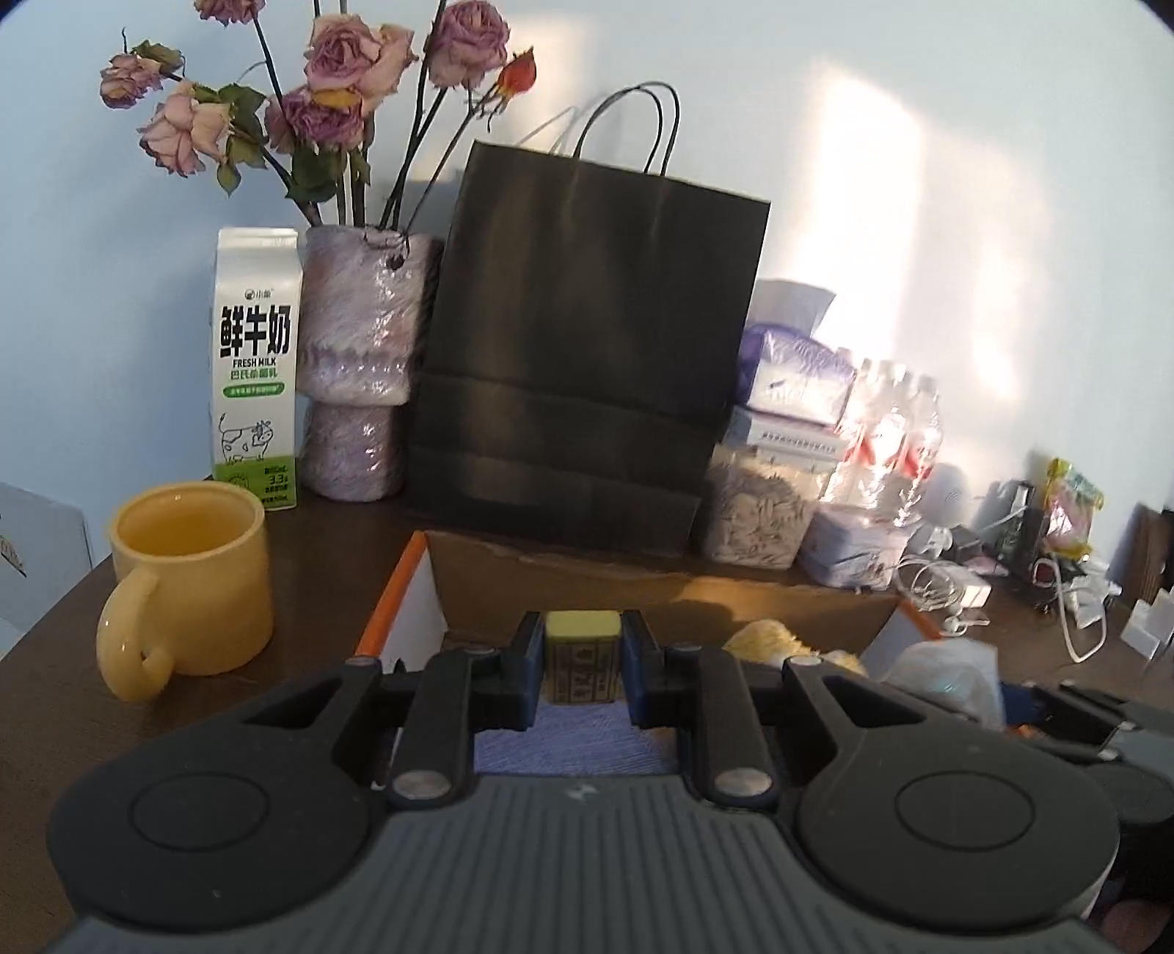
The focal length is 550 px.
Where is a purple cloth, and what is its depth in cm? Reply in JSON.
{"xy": [580, 742], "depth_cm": 20.5}
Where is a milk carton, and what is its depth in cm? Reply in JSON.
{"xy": [257, 368], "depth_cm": 36.5}
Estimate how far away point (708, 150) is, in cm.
47.3
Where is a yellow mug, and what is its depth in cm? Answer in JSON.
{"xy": [191, 580], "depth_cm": 21.4}
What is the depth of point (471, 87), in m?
0.307
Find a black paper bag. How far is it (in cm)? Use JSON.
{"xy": [588, 353], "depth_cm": 43.9}
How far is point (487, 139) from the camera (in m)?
0.457
